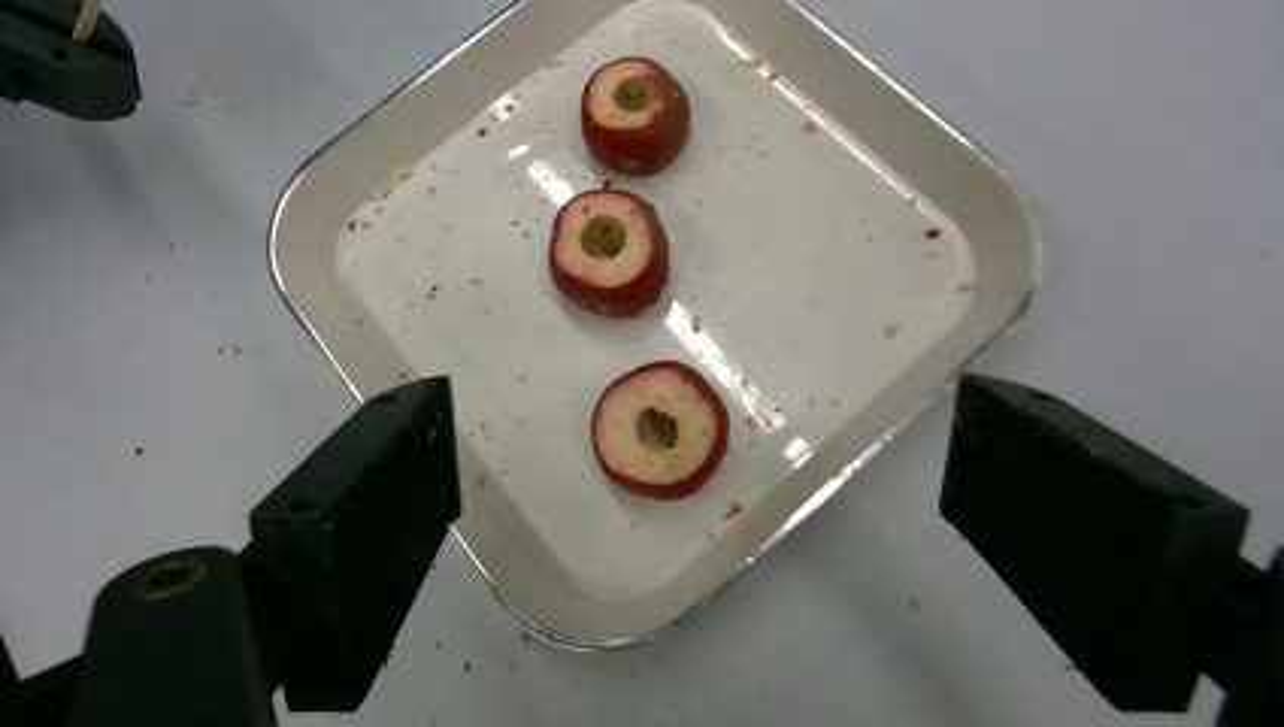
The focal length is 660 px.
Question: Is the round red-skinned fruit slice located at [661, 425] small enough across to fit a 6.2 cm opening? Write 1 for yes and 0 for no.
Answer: 1

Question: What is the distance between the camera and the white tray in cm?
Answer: roughly 17.0 cm

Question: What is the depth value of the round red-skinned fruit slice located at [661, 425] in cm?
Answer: roughly 14.6 cm

